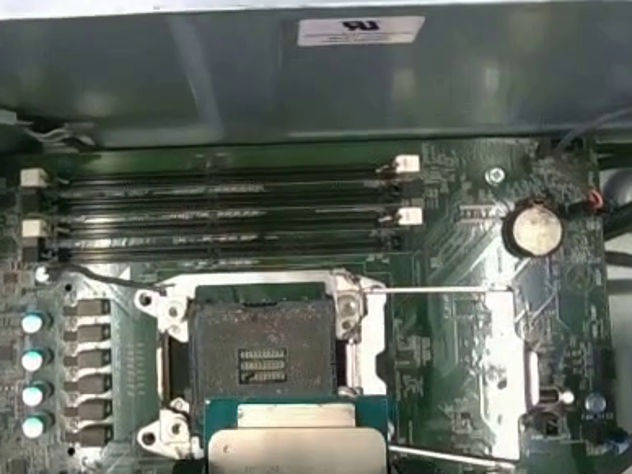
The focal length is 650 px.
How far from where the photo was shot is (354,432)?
0.157m

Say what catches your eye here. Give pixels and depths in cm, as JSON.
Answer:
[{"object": "coin battery", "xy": [533, 225], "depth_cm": 27.0}]

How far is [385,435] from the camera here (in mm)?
160

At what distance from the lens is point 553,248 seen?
27.1cm

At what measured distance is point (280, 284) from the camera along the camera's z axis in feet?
0.865

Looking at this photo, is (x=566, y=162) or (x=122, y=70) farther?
(x=566, y=162)

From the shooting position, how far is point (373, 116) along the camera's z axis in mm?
246

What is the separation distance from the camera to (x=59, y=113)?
0.221 m

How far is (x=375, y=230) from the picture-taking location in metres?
0.268

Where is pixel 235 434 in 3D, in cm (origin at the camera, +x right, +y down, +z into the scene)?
(-1.9, 4.7, 15.4)

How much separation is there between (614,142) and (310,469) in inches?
8.52

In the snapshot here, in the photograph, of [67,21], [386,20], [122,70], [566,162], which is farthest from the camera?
[566,162]

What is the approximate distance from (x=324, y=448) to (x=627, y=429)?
0.187m

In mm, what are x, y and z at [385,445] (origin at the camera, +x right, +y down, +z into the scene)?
(16, 50, 157)

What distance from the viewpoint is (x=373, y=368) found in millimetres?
264

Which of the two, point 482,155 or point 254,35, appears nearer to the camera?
point 254,35

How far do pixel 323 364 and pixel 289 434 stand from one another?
10.5cm

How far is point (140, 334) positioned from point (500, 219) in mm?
156
